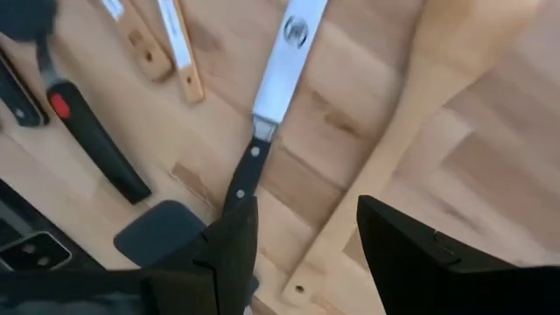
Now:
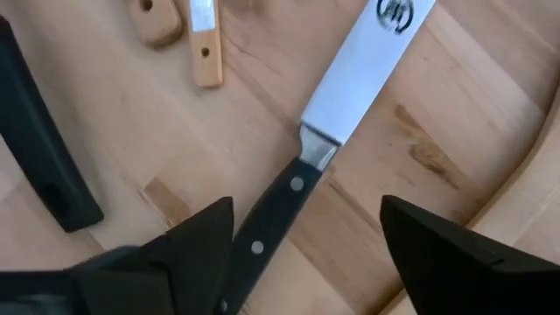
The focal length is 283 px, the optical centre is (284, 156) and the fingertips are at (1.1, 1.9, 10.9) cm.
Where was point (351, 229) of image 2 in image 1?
[299, 174]
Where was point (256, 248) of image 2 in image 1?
[240, 194]
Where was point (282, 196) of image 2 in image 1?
[248, 160]
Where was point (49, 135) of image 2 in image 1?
[111, 147]
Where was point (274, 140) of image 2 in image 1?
[240, 127]
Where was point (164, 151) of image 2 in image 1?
[179, 146]
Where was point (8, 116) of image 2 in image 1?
[88, 140]
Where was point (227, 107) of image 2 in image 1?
[210, 112]
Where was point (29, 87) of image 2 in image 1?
[95, 121]
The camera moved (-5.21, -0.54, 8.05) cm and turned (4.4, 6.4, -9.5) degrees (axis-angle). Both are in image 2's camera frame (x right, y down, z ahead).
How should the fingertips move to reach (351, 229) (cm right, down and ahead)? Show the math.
Match in image 1: (299, 174)
Lens distortion: small
Without the rotation = (299, 174) rotated by (-4.4, -6.4, 9.5) degrees = (262, 196)
Parallax in x = 262 - 351 = -89 px
Pixels from centre = 262 - 284 = -22 px
Depth = (focal length * move right - pixels from centre * move ahead) / parallax = (283 * (-5.21) - (-22) * 8.05) / (-89) = (-1474.43 - (-177.1)) / (-89) = -1297.33 / (-89) = 14.6 cm
Right of the camera = (x - centre x) * depth / focal length = (351 - 284) * 14.6 / 283 = 3.5 cm
Down from the camera = (y - centre y) * depth / focal length = (229 - 156) * 14.6 / 283 = 3.8 cm
Offset = (right, down, depth) - fingertips = (3.5, 3.8, 14.6) - (1.1, 1.9, 10.9) = (2.4, 1.9, 3.7) cm
Between the fingers? no
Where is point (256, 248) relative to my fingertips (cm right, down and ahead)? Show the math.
Match in image 1: (240, 194)
Lens distortion: small
Without the rotation = (240, 194) rotated by (-4.4, -6.4, 9.5) degrees = (198, 207)
Parallax in x = 198 - 256 = -58 px
Pixels from centre = 198 - 284 = -86 px
Depth = (focal length * move right - pixels from centre * move ahead) / parallax = (283 * (-5.21) - (-86) * 8.05) / (-58) = (-1474.43 - (-692.3)) / (-58) = -782.13 / (-58) = 13.5 cm
Right of the camera = (x - centre x) * depth / focal length = (256 - 284) * 13.5 / 283 = -1.3 cm
Down from the camera = (y - centre y) * depth / focal length = (248 - 156) * 13.5 / 283 = 4.4 cm
Offset = (right, down, depth) - fingertips = (-1.3, 4.4, 13.5) - (1.1, 1.9, 10.9) = (-2.4, 2.5, 2.6) cm
Between the fingers? no
